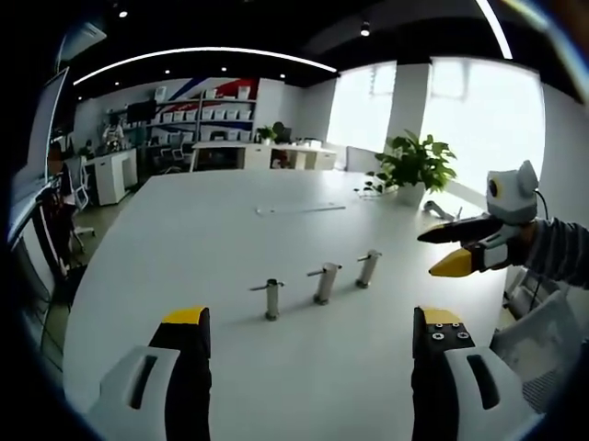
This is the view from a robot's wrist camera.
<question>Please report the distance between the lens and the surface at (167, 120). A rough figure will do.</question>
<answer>About 3.5 m.</answer>
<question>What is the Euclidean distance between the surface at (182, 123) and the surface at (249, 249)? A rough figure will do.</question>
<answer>Roughly 5.3 m.</answer>
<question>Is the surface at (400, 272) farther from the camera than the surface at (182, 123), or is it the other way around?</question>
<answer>The surface at (182, 123), I'd say.</answer>
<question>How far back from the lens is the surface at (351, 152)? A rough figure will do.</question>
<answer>Estimated at 1.7 m.</answer>
